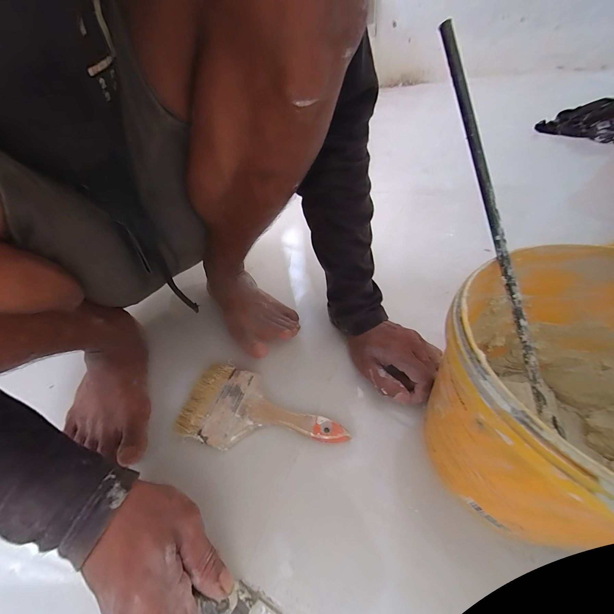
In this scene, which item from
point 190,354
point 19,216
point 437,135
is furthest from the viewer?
point 437,135

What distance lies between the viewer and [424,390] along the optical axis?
0.30 m

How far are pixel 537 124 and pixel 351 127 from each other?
38.15 inches

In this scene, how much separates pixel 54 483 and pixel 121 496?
45mm

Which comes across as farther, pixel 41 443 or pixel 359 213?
pixel 359 213

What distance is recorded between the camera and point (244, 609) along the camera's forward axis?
21.4cm

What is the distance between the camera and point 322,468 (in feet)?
0.95

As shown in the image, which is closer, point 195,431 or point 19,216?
point 19,216

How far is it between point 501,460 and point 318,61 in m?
0.25

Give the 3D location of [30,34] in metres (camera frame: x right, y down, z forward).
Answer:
(-0.228, -0.224, 0.217)

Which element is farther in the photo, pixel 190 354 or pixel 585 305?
pixel 190 354

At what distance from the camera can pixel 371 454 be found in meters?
0.29

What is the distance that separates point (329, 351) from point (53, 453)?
30.5cm

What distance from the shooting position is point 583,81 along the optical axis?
0.65 m

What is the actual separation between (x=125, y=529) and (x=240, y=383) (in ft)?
0.58

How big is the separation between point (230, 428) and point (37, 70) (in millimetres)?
386

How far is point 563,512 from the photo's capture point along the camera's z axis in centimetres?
14.5

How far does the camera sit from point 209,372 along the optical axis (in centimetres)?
36.4

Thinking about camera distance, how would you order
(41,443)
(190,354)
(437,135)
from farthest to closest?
1. (437,135)
2. (190,354)
3. (41,443)

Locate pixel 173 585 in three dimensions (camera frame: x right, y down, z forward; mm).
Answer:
(-96, 200, 189)

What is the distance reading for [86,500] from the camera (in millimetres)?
192

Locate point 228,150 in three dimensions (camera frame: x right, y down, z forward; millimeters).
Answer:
(-59, -119, 200)

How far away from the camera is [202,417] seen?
320mm
